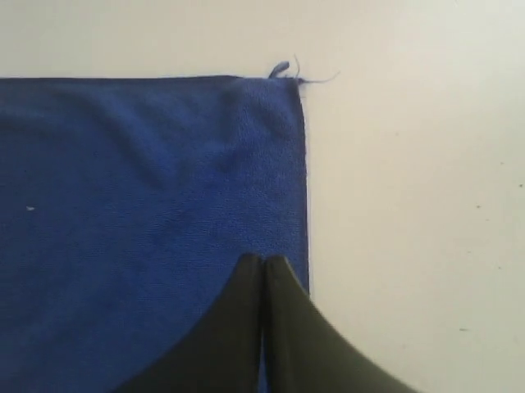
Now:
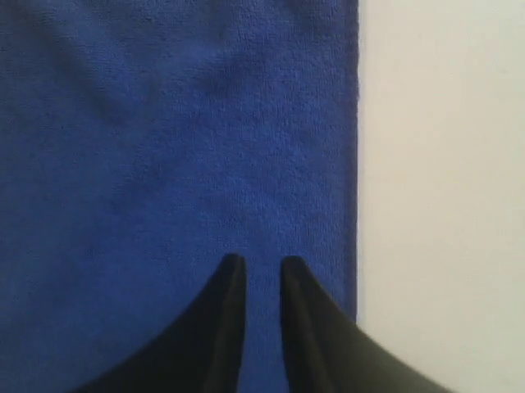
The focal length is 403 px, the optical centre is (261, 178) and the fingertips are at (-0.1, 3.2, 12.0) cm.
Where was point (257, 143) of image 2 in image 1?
[247, 200]
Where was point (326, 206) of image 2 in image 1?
[290, 238]
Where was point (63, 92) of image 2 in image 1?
[124, 168]
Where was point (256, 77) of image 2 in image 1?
[247, 162]
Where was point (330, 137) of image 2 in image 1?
[290, 197]
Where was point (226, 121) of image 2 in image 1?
[228, 187]
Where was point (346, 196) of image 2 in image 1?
[301, 232]
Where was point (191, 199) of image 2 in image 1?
[205, 235]
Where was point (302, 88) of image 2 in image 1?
[274, 168]
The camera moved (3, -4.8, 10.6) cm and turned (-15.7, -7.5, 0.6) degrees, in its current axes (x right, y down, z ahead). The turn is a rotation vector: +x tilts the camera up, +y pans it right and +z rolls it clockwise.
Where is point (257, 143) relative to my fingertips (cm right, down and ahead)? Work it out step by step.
In image 1: (247, 200)
Lens distortion: small
Without the rotation = (247, 200) rotated by (15.7, 7.5, -0.6) degrees = (300, 88)
Disparity in y = 88 - 143 = -55 px
Pixels from centre = 88 - 178 = -90 px
Depth = (focal length × move down - pixels from centre × move ahead) / disparity = (403 × (-4.8) - (-90) × 10.6) / (-55) = (-1934.4 - (-954)) / (-55) = -980.4 / (-55) = 17.8 cm
Right of the camera = (x - centre x) × depth / focal length = (257 - 261) × 17.8 / 403 = -0.2 cm
Down from the camera = (y - centre y) × depth / focal length = (143 - 178) × 17.8 / 403 = -1.5 cm
Offset = (right, down, depth) - fingertips = (-0.2, -1.5, 17.8) - (-0.1, 3.2, 12.0) = (-0.1, -4.7, 5.8) cm
Between the fingers? no
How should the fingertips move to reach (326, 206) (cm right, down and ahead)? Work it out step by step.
In image 1: (290, 238)
Lens distortion: small
Without the rotation = (290, 238) rotated by (15.7, 7.5, -0.6) degrees = (344, 126)
Disparity in y = 126 - 206 = -80 px
Pixels from centre = 126 - 178 = -52 px
Depth = (focal length × move down - pixels from centre × move ahead) / disparity = (403 × (-4.8) - (-52) × 10.6) / (-80) = (-1934.4 - (-551.2)) / (-80) = -1383.2 / (-80) = 17.3 cm
Right of the camera = (x - centre x) × depth / focal length = (326 - 261) × 17.3 / 403 = 2.8 cm
Down from the camera = (y - centre y) × depth / focal length = (206 - 178) × 17.3 / 403 = 1.2 cm
Offset = (right, down, depth) - fingertips = (2.8, 1.2, 17.3) - (-0.1, 3.2, 12.0) = (2.9, -2.0, 5.3) cm
Between the fingers? no
